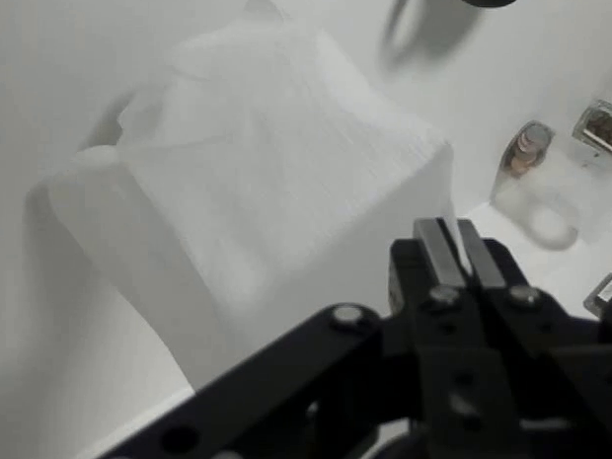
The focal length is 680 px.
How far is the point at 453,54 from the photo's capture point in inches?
21.64

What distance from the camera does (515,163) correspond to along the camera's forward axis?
785 mm

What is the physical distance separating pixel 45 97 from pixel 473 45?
38.0cm

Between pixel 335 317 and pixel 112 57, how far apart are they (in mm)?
237

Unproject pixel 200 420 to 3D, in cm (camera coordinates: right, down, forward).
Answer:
(-1.4, 2.6, 9.6)

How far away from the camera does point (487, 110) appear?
0.666m

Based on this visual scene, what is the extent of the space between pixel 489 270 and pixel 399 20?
0.354 metres

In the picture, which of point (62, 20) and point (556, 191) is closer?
point (62, 20)

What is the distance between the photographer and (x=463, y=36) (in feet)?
1.771

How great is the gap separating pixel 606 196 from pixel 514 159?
4.23 inches

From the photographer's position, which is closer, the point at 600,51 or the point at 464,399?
the point at 464,399

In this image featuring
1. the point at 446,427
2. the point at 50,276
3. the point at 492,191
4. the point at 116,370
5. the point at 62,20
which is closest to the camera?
the point at 446,427

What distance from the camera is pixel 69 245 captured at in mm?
372

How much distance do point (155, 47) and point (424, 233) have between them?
0.212 m

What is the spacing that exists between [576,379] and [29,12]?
255 millimetres

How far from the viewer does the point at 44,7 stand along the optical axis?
27.5cm

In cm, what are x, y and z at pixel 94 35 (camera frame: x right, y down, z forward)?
(-9.5, -8.8, 30.0)

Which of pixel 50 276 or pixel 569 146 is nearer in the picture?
pixel 50 276

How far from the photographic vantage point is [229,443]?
9.2 cm

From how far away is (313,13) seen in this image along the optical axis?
0.393 metres

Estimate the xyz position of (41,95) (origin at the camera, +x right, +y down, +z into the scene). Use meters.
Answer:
(-0.118, -0.060, 0.300)

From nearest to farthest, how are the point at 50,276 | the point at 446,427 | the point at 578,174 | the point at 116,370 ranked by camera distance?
the point at 446,427, the point at 50,276, the point at 116,370, the point at 578,174

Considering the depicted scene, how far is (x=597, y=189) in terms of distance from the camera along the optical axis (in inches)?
28.87
